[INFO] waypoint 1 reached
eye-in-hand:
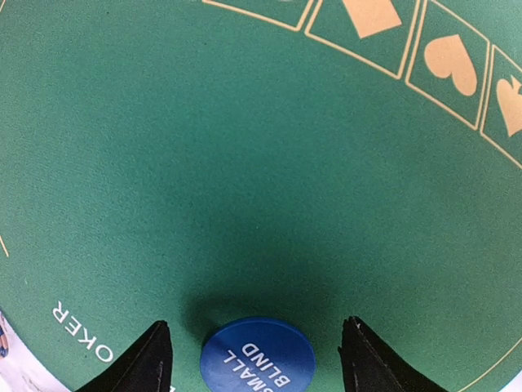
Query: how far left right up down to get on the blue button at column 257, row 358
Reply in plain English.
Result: 0.0 centimeters to the left and 1.5 centimeters down, then it's aligned.
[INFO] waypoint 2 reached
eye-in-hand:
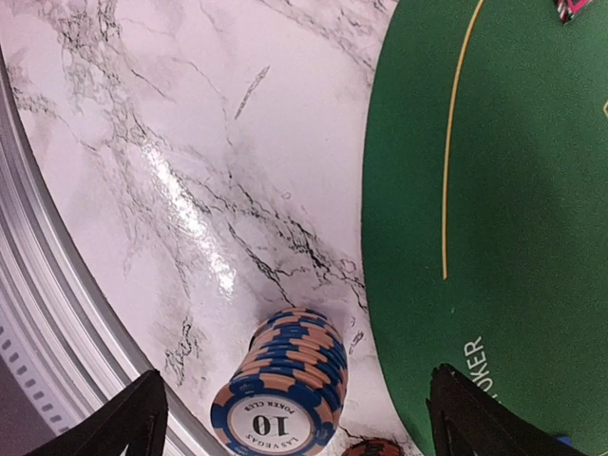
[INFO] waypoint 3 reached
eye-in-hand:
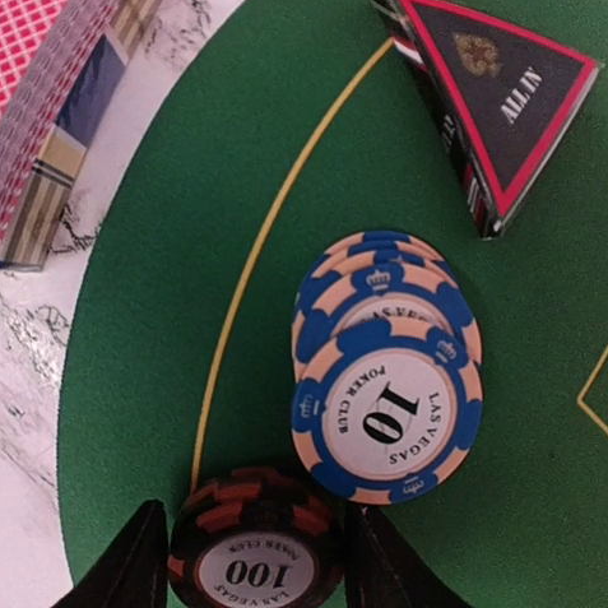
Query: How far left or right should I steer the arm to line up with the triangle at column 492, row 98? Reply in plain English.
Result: Roughly 5.5 centimeters to the right.
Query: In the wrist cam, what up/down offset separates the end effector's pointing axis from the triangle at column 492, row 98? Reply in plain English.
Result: Approximately 9.2 centimeters up.
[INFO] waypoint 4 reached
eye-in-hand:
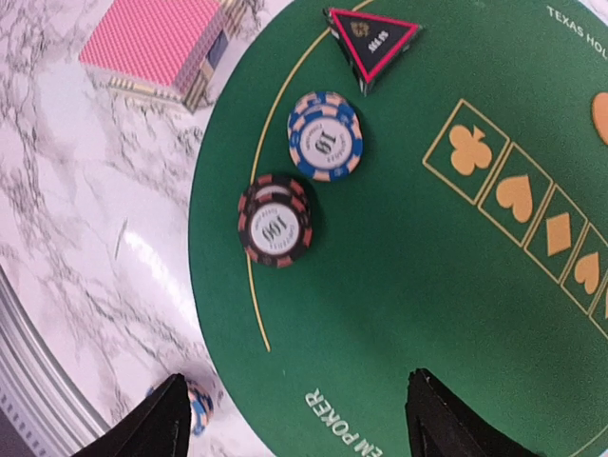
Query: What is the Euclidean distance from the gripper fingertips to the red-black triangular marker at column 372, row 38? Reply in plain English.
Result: 19.6 centimeters from the fingertips.
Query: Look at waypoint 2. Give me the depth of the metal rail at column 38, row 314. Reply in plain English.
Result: Maybe 15.6 centimeters.
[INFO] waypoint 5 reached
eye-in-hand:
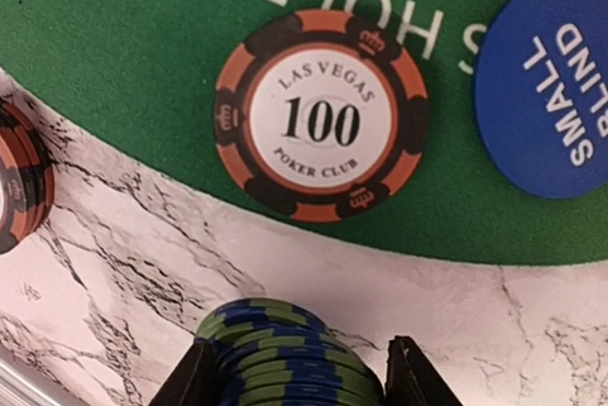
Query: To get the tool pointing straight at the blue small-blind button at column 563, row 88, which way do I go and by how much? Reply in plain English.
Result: Shift 5.5 centimeters to the right and 6.3 centimeters up.
